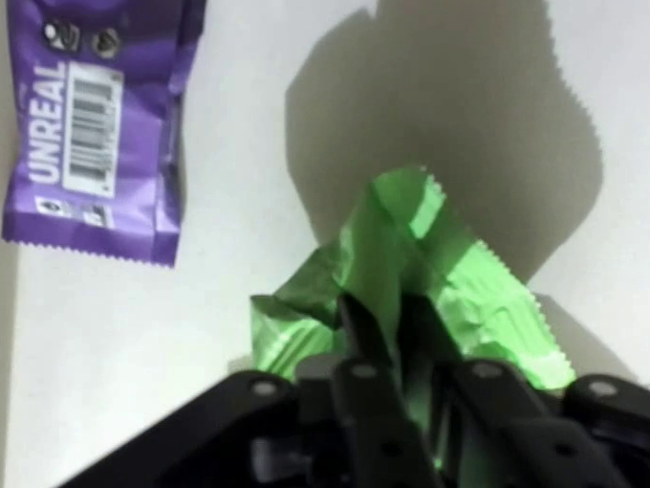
1. If I'm looking through this camera, how far away is the UNREAL-labelled purple sachet located at (x=101, y=103)? (in cm) Tell me briefly.
Approximately 16.9 cm.
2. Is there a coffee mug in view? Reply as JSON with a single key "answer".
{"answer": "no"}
3. Next, the distance between the UNREAL-labelled purple sachet located at (x=101, y=103) and the spot at pixel (x=534, y=66). (in cm) Tell me briefly.
11.0 cm or so.
4. Tell me if the spot at pixel (x=385, y=388) is beyond 9 cm from the camera. (Y/N)
Y
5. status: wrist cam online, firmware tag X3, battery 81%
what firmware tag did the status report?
X3
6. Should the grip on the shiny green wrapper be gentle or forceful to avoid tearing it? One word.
Gentle
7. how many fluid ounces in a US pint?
There are 16 US fluid ounces in a US pint.
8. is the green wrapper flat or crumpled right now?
crumpled
